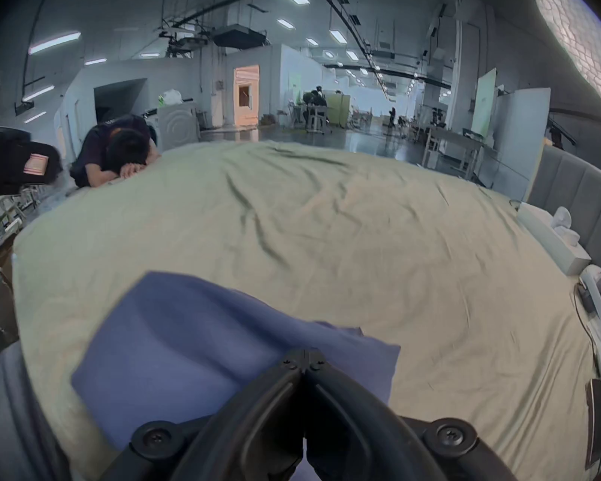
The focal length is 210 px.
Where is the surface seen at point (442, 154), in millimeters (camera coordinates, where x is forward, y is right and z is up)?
(4562, 3691, 2340)

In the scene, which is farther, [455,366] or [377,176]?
[377,176]

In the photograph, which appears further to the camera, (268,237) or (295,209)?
(295,209)

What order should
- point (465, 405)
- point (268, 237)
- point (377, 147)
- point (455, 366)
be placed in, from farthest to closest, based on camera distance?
point (377, 147), point (268, 237), point (455, 366), point (465, 405)

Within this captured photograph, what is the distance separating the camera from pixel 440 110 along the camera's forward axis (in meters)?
4.83

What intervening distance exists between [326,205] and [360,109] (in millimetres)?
7086

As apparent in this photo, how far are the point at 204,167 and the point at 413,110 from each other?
7.03m

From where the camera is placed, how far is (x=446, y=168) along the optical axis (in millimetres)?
3412

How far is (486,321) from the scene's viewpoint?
0.18 m

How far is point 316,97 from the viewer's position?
17.914 feet

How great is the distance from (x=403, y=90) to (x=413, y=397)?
7515mm

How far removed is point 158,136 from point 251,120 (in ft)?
18.80

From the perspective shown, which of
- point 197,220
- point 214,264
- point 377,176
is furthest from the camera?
point 377,176

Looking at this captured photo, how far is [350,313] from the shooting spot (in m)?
0.20

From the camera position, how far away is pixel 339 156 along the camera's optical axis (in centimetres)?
77.6

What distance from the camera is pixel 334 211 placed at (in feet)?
1.23

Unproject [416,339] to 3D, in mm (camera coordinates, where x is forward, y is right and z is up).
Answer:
(171, 112, -93)

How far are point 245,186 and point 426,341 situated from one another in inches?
17.46

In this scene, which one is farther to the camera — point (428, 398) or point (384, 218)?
point (384, 218)

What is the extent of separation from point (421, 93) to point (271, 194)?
7.27 m

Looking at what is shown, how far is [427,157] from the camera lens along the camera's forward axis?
297.1cm

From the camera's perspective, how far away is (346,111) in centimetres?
580.1

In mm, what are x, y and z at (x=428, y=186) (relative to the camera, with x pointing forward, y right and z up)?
(567, 386, 170)
